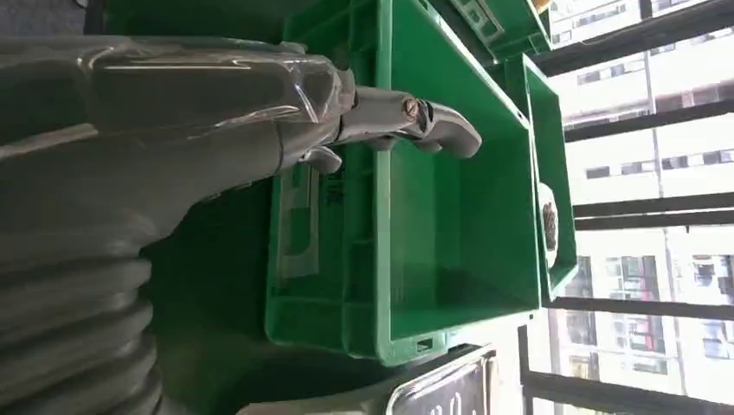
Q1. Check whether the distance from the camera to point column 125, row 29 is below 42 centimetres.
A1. Yes

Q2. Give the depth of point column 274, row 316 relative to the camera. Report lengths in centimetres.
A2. 28.1

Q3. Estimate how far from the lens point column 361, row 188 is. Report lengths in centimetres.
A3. 24.4

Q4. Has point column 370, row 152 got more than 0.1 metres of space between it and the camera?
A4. Yes

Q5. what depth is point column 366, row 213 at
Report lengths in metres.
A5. 0.240

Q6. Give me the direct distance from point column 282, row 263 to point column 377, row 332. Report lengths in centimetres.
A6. 10.4

